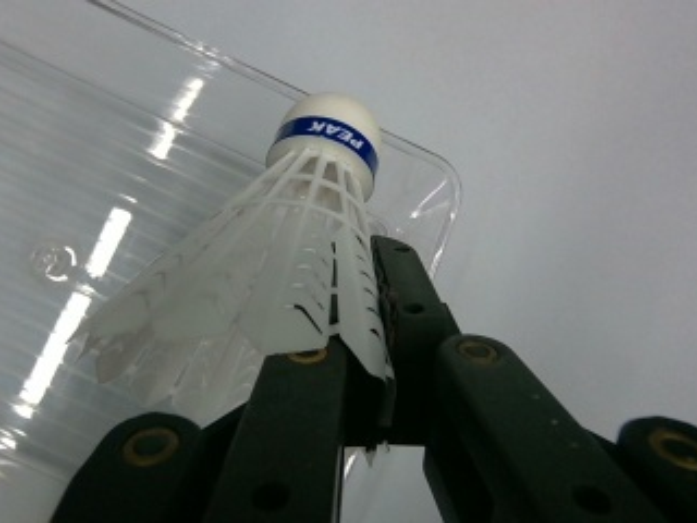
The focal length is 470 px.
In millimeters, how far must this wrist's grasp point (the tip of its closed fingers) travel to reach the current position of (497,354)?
44

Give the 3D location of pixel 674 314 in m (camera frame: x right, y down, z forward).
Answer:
(0.157, 0.026, 0.236)

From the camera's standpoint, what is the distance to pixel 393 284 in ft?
0.305

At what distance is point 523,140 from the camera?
0.235 metres

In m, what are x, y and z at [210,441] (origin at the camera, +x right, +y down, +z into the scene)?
(-0.018, 0.024, 0.062)

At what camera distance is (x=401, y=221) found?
21.9cm

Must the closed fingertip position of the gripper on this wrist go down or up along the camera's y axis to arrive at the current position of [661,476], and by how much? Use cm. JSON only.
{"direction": "down", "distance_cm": 1.7}

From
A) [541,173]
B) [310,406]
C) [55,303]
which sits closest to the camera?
[310,406]

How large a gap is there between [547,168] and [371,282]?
17.3cm

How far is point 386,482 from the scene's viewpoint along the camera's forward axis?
0.203 m

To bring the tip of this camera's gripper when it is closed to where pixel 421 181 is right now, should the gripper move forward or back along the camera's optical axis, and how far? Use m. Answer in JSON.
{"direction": "forward", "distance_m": 0.109}

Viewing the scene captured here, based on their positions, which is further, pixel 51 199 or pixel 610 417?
pixel 610 417

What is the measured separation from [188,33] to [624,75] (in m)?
0.217

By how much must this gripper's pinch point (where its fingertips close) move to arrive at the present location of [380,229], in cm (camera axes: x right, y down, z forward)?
(1.1, -2.2, 10.1)

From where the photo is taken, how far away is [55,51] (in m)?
0.201

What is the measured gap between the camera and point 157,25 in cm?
21.0

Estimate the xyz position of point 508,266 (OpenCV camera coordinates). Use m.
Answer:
(0.074, 0.003, 0.225)

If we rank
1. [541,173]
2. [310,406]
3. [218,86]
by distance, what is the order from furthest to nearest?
[541,173] → [218,86] → [310,406]

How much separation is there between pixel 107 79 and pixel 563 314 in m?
0.234

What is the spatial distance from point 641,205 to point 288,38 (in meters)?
0.190

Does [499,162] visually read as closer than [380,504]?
No

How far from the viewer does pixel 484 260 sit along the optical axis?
22.3 centimetres

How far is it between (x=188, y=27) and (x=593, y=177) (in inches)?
8.12

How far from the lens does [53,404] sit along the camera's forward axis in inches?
7.24

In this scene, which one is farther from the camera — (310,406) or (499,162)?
(499,162)

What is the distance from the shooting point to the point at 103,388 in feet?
0.617

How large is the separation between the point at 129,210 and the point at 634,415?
24.7 centimetres
